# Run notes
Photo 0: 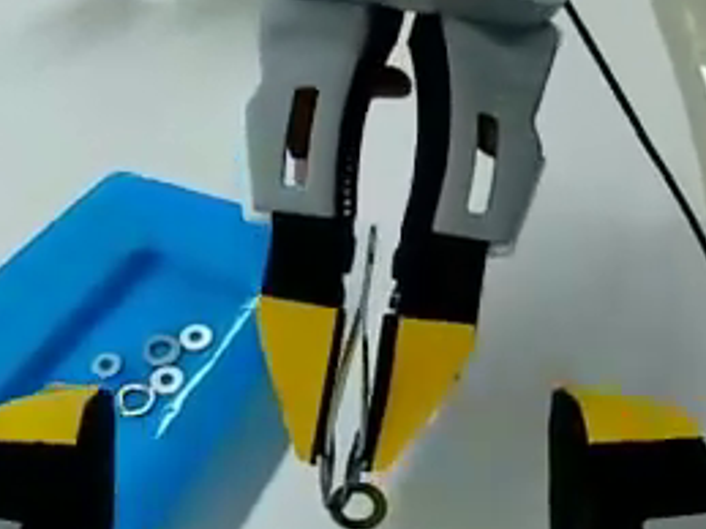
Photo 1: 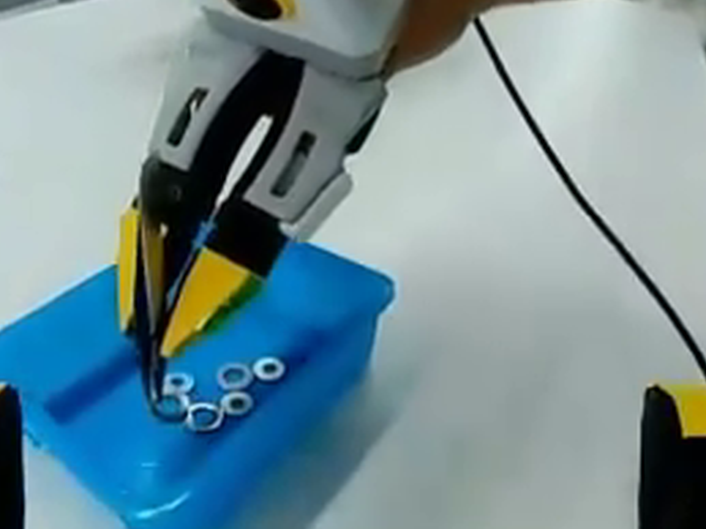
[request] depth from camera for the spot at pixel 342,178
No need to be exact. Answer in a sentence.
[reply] The range from the camera to the spot at pixel 342,178 is 8 inches.
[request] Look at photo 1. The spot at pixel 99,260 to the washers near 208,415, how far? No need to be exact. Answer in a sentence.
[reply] The actual distance between the spot at pixel 99,260 and the washers near 208,415 is close to 6 inches.
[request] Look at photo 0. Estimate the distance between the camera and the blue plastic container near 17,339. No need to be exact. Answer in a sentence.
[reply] The blue plastic container near 17,339 sits 10 inches from the camera.
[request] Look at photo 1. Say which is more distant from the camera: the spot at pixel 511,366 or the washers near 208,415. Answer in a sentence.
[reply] Of the pair the spot at pixel 511,366 and the washers near 208,415, the one farther out is the spot at pixel 511,366.
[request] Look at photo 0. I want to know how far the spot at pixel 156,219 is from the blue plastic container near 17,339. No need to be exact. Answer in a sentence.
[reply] The distance separating the spot at pixel 156,219 and the blue plastic container near 17,339 is roughly 4 inches.
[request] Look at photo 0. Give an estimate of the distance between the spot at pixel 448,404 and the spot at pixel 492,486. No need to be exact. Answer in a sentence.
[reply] A straight line from the spot at pixel 448,404 to the spot at pixel 492,486 would be 2 inches long.
